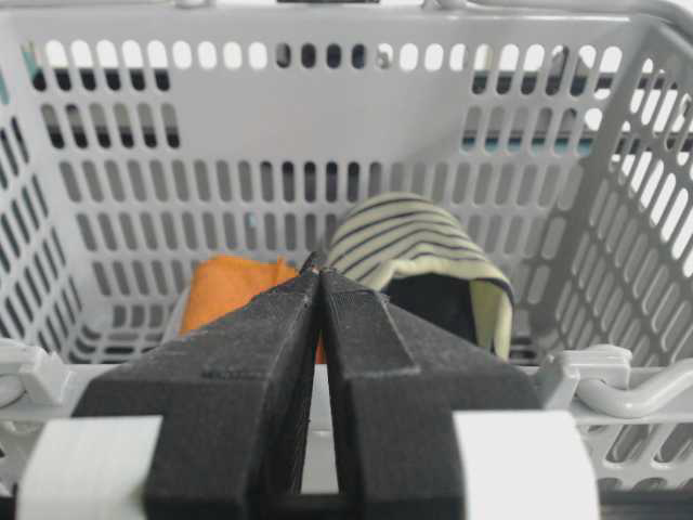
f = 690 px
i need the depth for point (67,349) 52.8 cm
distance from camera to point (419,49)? 42.1 cm
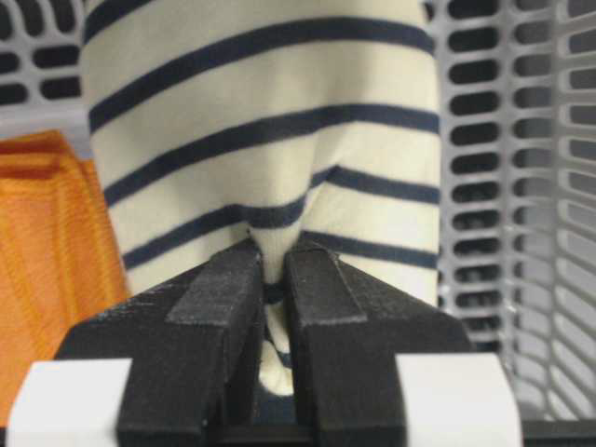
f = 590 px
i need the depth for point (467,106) 26.0 cm
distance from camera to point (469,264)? 28.3 cm
